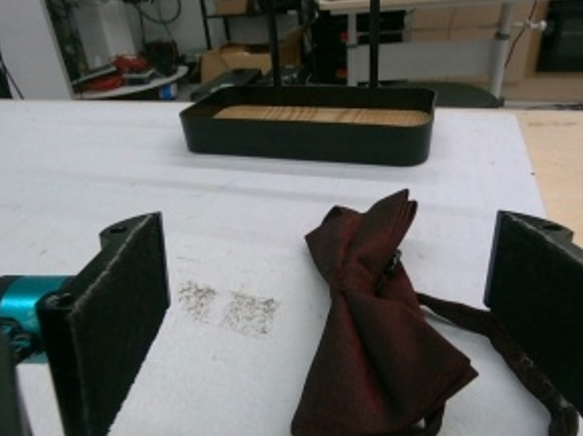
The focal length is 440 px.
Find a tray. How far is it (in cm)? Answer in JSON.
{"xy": [320, 123], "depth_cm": 30.9}
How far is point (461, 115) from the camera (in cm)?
39.9
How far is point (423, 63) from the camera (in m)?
1.840
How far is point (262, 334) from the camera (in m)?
0.186
